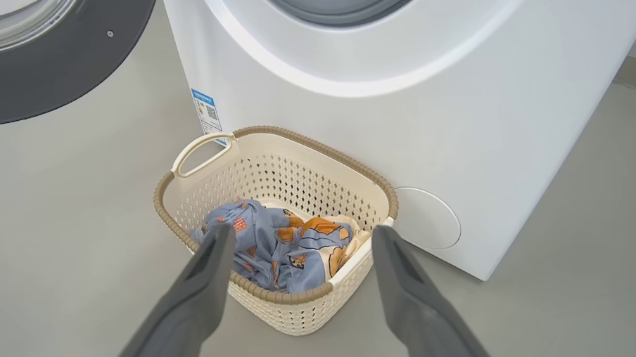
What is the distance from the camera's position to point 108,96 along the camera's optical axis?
86.3cm

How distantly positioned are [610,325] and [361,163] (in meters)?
0.344

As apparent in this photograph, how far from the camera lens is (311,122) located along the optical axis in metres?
0.475

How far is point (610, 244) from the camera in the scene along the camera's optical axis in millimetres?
498

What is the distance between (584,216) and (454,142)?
0.330 m

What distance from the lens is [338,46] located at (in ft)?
1.306

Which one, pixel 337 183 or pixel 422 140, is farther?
pixel 337 183

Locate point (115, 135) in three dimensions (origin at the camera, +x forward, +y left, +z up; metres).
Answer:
(0.732, 0.449, 0.094)

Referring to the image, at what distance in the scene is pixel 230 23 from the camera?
47.2 cm

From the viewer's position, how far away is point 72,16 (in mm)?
353

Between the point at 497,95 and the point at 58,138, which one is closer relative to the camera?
the point at 497,95

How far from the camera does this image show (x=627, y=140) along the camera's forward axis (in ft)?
2.212

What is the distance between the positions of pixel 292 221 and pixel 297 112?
0.159 metres

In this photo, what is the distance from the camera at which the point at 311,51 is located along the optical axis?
426 millimetres

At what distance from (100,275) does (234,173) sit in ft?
0.788

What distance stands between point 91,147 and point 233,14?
46.4 cm

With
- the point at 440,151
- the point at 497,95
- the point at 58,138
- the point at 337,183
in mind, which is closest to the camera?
the point at 497,95

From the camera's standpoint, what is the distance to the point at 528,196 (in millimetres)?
340

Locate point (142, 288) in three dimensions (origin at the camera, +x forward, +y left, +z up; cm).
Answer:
(45.5, 24.0, -15.1)

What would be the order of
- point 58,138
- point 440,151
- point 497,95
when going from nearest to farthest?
point 497,95 → point 440,151 → point 58,138

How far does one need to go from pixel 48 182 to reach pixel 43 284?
25.1 centimetres

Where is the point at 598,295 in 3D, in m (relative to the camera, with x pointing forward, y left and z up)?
(0.442, -0.346, -0.145)

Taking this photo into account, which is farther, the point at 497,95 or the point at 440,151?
the point at 440,151
